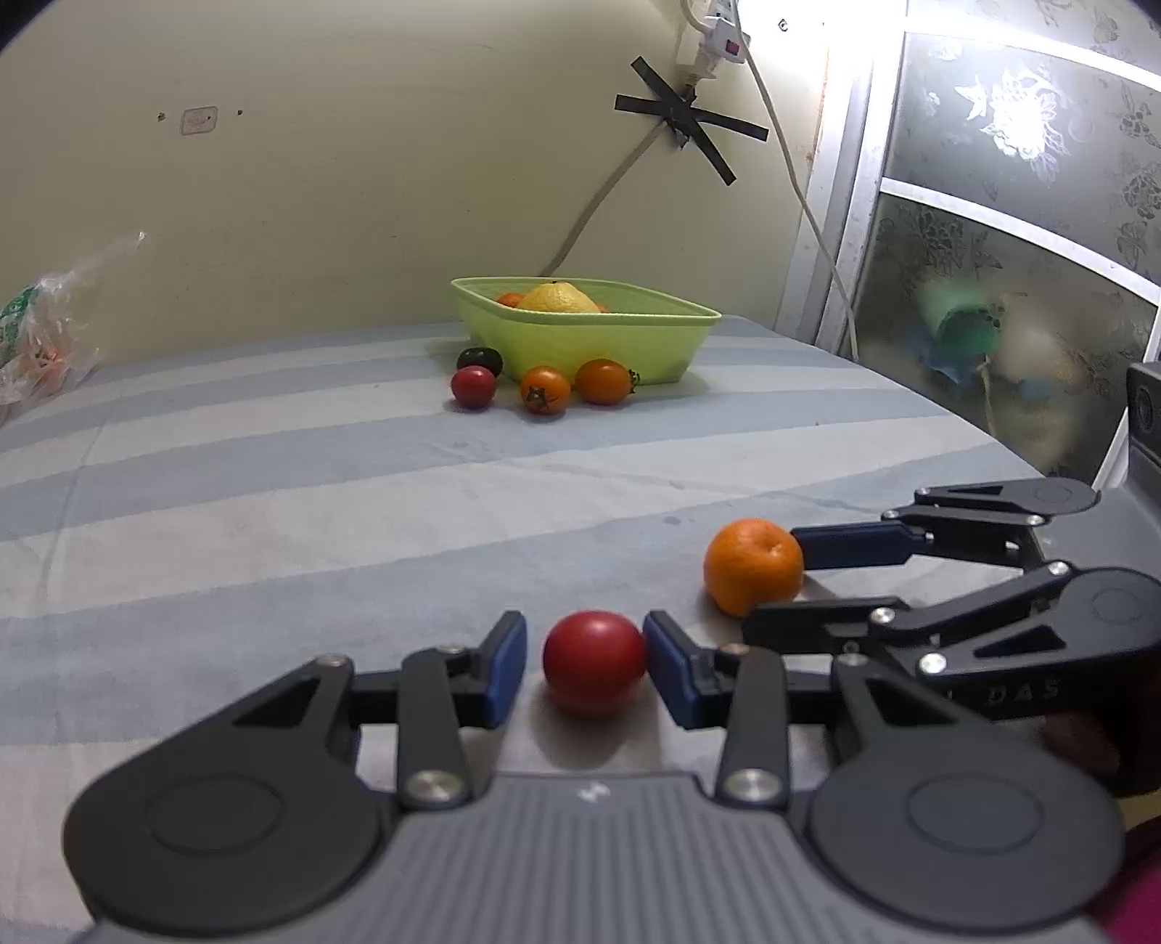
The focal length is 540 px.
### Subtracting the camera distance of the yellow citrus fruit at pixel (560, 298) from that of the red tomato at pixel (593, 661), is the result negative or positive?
negative

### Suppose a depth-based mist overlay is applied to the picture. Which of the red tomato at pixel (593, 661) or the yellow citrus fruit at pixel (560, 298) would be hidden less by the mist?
the red tomato

